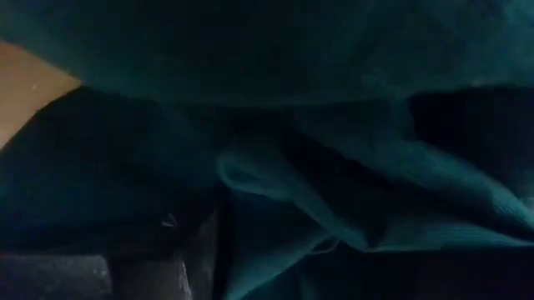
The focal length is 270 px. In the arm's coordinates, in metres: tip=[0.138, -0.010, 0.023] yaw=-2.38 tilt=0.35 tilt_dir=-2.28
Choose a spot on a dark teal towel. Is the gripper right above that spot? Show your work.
Dark teal towel: at (334, 200)
Spot straight below the gripper: (292, 196)
Offset right in the image ≈ 0.001 m
Offset up in the image ≈ 0.011 m
Image right, in the arm's axes = (cos(yaw), sin(yaw)) = (cos(-2.38), sin(-2.38)) = (-0.724, -0.690)
Image up, in the arm's axes = (-sin(yaw), cos(yaw)) = (0.690, -0.724)
Move = offset right × image right + offset up × image up = 0.001 × (-0.724, -0.690) + 0.011 × (0.690, -0.724) = (0.007, -0.009) m
Goal = tip + move = (0.138, -0.010) + (0.007, -0.009) = (0.145, -0.019) m
Distance to move = √(0.007² + (-0.009)²) = 0.011 m
Lined up (within 0.02 m)? 0.011 < 0.02, so yes
